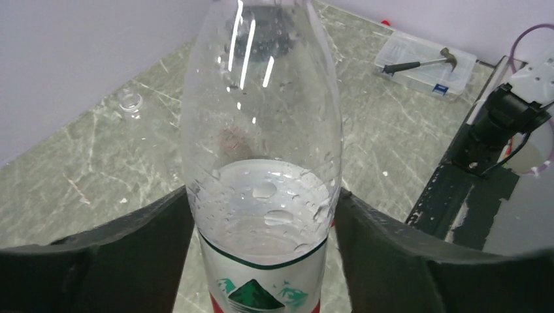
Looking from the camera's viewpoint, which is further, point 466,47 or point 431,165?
point 466,47

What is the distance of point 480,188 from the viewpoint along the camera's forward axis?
51.5 cm

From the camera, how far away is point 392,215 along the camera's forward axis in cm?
49.8

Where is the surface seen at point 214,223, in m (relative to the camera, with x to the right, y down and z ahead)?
(-0.021, 0.023, 0.098)

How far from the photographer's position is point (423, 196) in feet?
1.69

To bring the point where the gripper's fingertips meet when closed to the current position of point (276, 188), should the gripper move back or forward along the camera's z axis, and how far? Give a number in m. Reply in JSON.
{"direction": "back", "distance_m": 0.055}

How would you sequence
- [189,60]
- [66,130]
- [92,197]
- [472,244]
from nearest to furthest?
[472,244]
[92,197]
[66,130]
[189,60]

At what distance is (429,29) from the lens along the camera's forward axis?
2.543 ft

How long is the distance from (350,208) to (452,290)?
6.1 centimetres

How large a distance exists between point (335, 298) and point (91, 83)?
68.2 centimetres

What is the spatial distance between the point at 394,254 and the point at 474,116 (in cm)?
67.6

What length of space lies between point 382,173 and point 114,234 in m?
0.53

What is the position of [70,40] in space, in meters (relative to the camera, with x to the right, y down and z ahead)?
(-0.422, -0.241, 0.570)

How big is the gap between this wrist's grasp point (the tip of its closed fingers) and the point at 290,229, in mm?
55

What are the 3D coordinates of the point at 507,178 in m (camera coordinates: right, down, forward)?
(0.434, 0.039, 0.523)

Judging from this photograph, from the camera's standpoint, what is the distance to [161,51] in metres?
0.75

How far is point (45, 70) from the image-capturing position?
0.56 meters

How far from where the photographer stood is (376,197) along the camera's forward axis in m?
0.52

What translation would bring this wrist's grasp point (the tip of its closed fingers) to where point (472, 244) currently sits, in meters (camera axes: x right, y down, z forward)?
(0.330, 0.126, 0.312)

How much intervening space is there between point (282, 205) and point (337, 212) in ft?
0.17

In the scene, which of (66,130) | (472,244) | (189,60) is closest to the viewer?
(472,244)

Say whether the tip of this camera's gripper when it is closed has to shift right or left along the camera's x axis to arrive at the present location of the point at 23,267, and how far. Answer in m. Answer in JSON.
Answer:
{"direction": "left", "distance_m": 0.037}

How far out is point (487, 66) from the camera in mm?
694

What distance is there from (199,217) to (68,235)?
539 millimetres

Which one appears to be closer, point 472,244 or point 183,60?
point 472,244

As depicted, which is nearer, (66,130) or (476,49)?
(66,130)

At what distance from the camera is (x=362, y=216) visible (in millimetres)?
100
